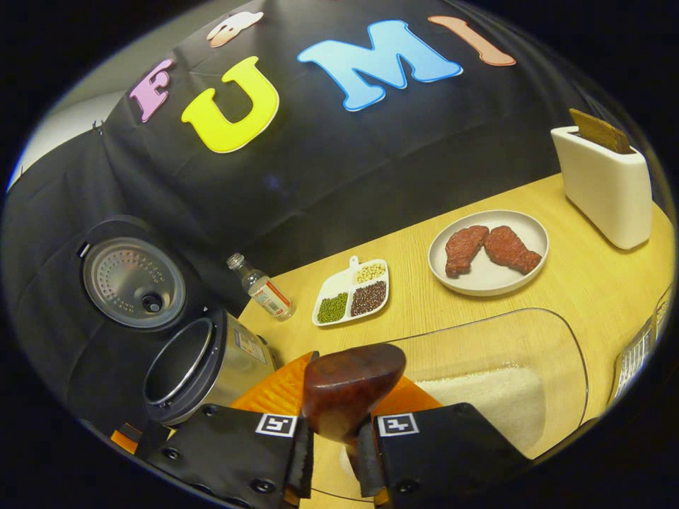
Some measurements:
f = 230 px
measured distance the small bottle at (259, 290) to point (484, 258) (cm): 44.4
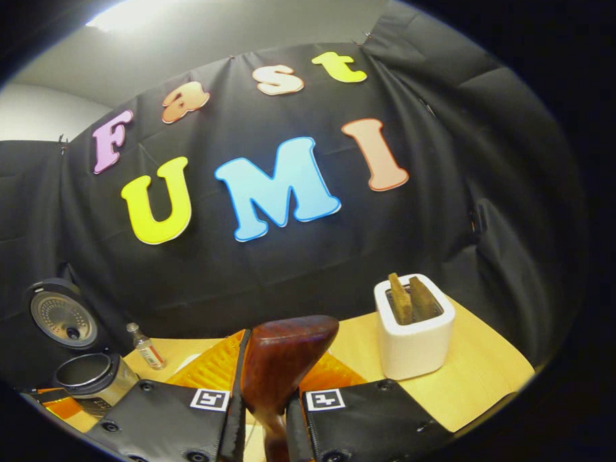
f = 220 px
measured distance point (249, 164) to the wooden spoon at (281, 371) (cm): 68.8
